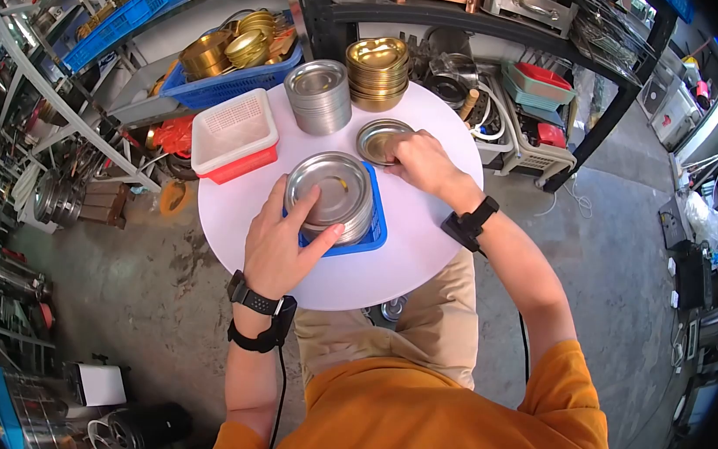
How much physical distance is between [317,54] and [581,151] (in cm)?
123.7

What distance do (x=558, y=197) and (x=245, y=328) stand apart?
1.55 metres

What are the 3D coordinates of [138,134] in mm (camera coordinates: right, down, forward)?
(-1314, -533, 1124)

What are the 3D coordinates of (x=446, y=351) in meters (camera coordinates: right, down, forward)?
(0.179, 0.258, 0.478)

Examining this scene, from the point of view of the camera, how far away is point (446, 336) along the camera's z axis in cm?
49.1

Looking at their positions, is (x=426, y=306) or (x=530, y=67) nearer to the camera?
(x=426, y=306)

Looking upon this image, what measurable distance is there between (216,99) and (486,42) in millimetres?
1162

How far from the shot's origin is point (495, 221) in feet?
1.07

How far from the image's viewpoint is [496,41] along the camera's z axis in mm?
894

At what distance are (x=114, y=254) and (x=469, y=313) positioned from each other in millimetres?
2027

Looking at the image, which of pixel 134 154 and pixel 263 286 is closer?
pixel 263 286

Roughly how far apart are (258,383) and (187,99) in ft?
3.20

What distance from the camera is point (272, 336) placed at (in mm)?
316

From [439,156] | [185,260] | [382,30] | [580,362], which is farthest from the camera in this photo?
[185,260]

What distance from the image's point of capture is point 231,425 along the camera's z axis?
10.13 inches

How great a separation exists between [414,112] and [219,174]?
1.389ft

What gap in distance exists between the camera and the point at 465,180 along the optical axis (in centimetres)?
35.2

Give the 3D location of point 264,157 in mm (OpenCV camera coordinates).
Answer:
(-175, -125, 465)

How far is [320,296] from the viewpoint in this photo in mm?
411

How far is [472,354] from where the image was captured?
0.49 m

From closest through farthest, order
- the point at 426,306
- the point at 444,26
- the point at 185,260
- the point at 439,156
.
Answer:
the point at 439,156, the point at 426,306, the point at 444,26, the point at 185,260

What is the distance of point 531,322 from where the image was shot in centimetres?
28.4
